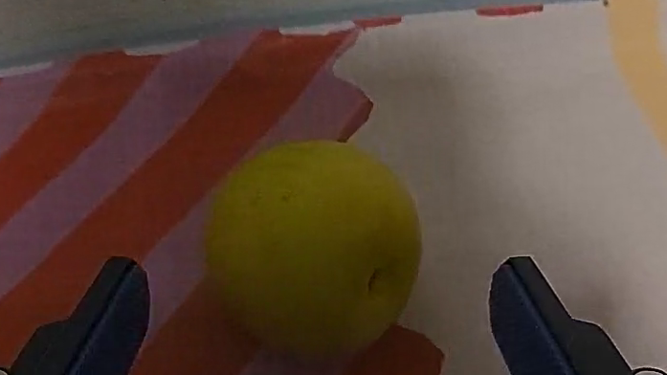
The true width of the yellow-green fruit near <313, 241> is 4.6cm.
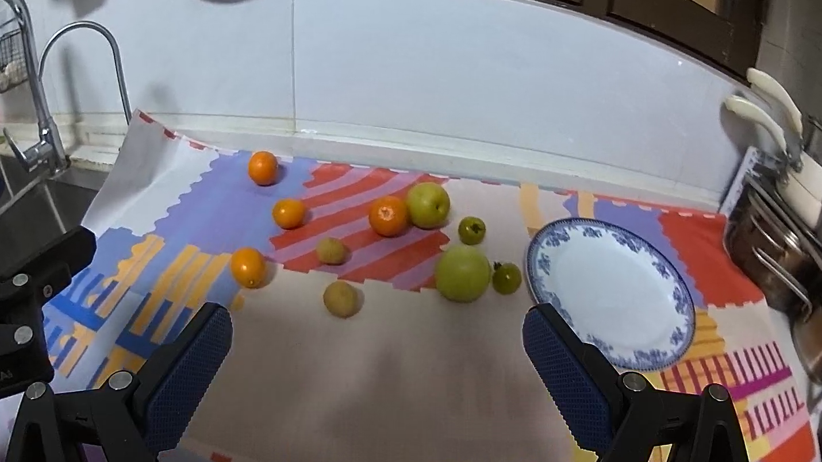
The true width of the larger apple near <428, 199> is 4.4cm.
